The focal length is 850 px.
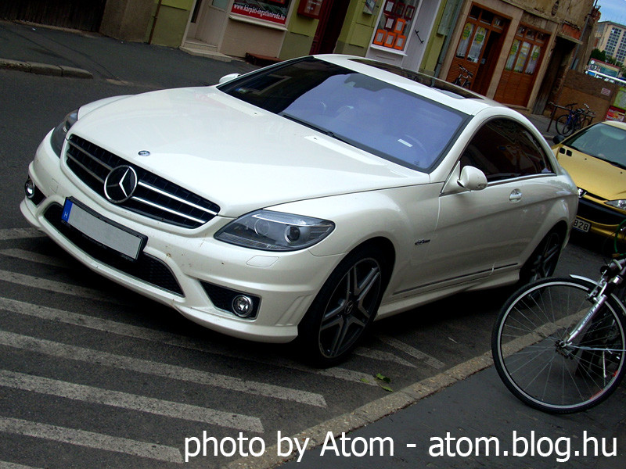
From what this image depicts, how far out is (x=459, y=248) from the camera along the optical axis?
5664 mm

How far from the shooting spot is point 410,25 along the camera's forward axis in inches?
999

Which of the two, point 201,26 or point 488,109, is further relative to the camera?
point 201,26

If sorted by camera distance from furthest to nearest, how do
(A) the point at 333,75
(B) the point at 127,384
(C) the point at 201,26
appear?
(C) the point at 201,26 > (A) the point at 333,75 > (B) the point at 127,384

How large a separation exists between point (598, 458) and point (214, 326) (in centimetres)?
230

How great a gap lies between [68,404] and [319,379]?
151 cm

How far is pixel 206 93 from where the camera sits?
6.07 metres

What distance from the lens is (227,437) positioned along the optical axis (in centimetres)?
384

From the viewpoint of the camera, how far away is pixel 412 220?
5.04 metres

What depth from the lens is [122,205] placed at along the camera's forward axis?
4469 millimetres

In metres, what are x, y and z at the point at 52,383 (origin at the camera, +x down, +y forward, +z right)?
(0.67, 3.86, -1.18)

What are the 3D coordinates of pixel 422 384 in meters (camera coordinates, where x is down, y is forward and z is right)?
(0.89, 5.07, 0.65)

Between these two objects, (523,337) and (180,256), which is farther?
(523,337)

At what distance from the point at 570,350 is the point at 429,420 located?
1082 millimetres

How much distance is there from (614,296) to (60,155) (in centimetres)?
330

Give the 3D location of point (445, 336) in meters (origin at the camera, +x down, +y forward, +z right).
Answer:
(0.74, 6.23, 0.97)

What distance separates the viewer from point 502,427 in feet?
15.7

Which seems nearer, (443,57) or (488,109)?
(488,109)

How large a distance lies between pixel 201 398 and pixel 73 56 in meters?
9.99

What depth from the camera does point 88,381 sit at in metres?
3.97

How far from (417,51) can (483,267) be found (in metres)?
20.8

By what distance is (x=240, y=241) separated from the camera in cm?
426

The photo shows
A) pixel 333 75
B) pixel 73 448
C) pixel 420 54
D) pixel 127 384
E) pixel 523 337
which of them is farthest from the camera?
pixel 420 54
